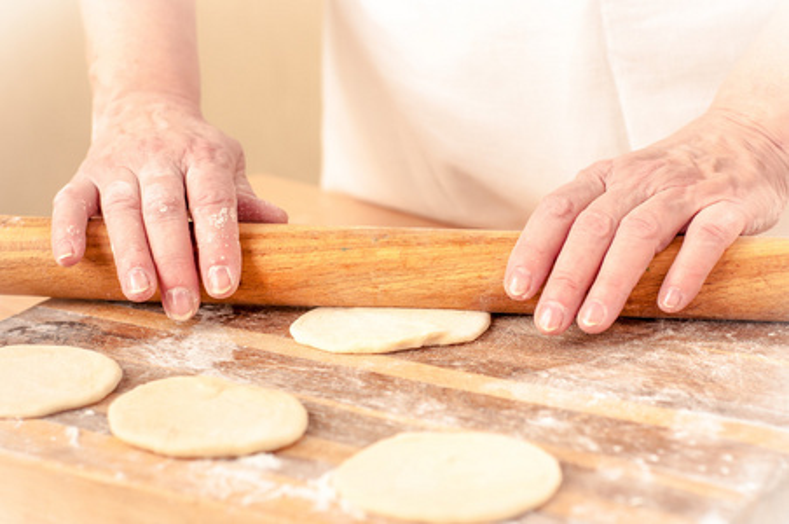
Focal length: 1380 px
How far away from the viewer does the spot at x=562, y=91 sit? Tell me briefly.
I'd say 971 millimeters.

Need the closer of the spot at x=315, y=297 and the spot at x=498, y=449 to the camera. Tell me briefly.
The spot at x=498, y=449 is in front.

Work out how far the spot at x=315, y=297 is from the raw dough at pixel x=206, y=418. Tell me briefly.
I'd say 155 millimeters.

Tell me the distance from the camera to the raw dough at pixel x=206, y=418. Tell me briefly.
Around 650 millimeters.

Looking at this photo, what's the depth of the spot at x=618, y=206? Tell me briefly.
The spot at x=618, y=206 sits about 754 millimeters away.

